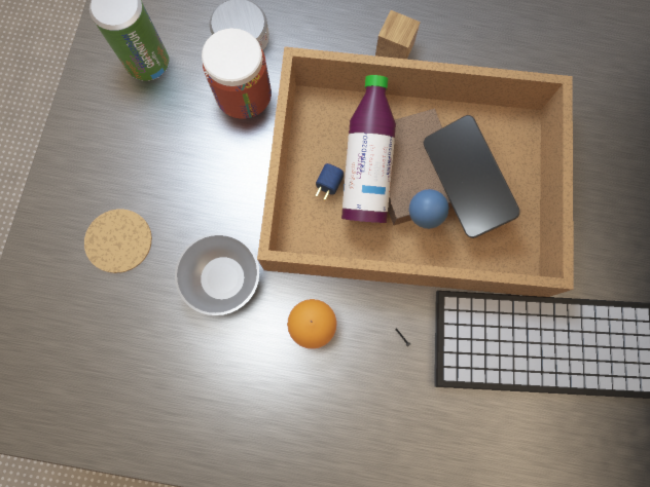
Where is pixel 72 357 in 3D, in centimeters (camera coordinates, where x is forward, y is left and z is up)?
(66.8, 33.5, -15.1)

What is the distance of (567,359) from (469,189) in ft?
0.87

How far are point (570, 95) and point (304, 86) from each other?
37.7cm

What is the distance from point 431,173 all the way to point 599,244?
268 mm

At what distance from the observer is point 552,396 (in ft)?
2.14

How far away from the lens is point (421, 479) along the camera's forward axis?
628 mm

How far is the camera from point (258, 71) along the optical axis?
0.67m

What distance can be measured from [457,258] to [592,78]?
1.207ft

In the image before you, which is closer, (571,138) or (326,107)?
(571,138)

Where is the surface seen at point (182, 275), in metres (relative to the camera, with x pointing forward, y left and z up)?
(0.669, 0.189, -0.044)

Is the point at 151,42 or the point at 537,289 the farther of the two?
the point at 151,42

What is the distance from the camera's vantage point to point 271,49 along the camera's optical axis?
780mm

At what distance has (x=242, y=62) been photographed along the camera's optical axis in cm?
66.2

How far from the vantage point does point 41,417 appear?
649mm

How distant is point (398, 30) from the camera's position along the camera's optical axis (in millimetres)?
735

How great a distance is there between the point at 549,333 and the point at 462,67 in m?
0.38

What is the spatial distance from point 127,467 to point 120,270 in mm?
258

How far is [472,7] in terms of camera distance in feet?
2.62

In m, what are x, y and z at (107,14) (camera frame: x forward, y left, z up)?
(0.653, 0.274, 0.288)

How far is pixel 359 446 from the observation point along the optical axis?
0.64 meters
